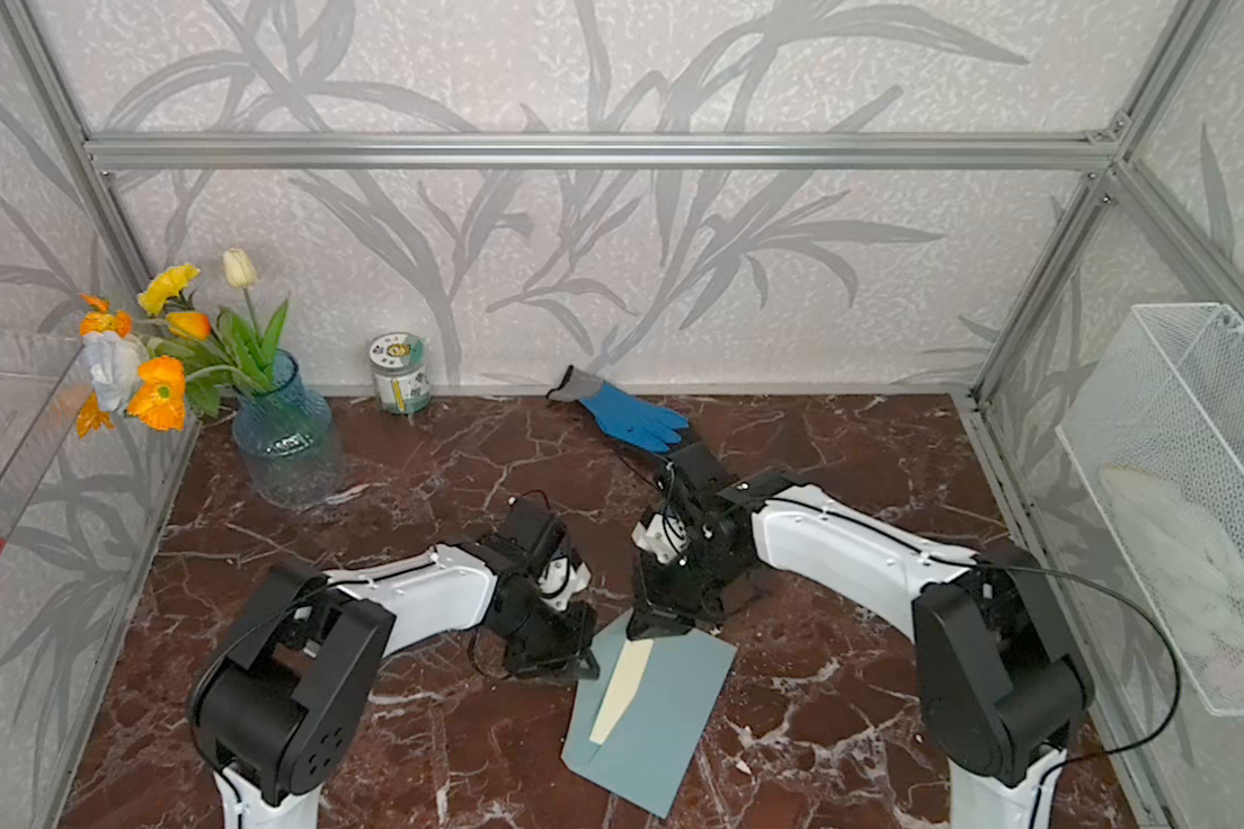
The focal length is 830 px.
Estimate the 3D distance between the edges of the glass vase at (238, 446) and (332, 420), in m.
0.117
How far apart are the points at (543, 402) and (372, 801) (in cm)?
59.8
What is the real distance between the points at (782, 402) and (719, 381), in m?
0.102
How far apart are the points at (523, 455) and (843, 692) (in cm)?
51.2
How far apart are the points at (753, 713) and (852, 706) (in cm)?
11.2
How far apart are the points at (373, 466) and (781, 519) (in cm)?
64.6
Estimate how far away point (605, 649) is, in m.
0.955
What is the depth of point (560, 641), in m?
0.852
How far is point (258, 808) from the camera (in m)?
0.542
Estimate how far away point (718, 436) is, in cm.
118.6
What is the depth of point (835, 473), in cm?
114.5
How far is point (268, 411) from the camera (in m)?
0.991
